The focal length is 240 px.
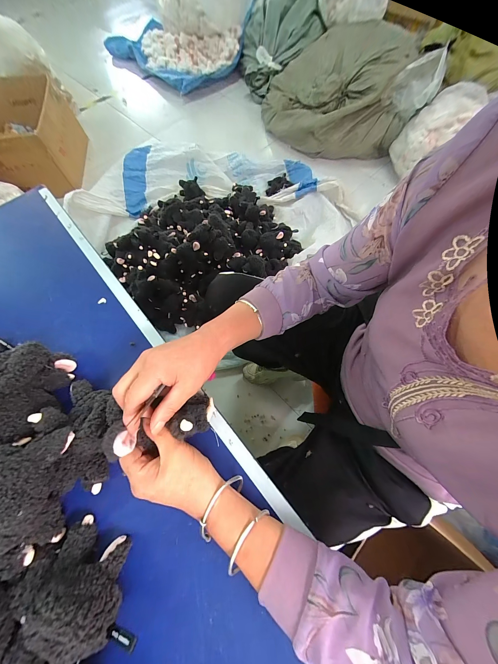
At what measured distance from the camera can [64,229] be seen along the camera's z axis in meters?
0.495

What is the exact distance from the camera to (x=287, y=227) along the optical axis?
3.617 ft

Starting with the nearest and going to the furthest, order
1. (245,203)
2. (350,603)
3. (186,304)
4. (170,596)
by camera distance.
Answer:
(350,603), (170,596), (186,304), (245,203)

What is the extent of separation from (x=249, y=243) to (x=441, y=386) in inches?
37.04

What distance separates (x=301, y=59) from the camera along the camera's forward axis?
1.304 m

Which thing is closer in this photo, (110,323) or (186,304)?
(110,323)

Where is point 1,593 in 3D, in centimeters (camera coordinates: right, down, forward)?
(-25.4, 26.9, 24.6)

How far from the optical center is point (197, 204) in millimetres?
1087

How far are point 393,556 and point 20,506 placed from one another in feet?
2.950

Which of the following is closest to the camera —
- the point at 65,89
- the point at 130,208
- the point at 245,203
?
the point at 245,203

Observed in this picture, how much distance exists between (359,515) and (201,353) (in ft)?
1.204

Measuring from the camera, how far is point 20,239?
545 mm

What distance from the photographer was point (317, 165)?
117.6 centimetres

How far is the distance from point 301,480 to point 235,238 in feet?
2.965

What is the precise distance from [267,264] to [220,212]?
0.310 m

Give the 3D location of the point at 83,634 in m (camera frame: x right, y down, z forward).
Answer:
(-0.150, 0.276, 0.218)

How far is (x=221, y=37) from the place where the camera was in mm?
1469

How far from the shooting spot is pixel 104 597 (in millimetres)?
241

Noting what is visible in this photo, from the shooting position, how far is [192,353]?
27.7 cm

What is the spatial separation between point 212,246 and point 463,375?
837 mm

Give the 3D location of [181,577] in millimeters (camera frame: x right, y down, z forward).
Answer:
(-79, 285, 278)

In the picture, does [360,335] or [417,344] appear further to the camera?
[360,335]

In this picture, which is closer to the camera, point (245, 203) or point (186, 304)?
point (186, 304)
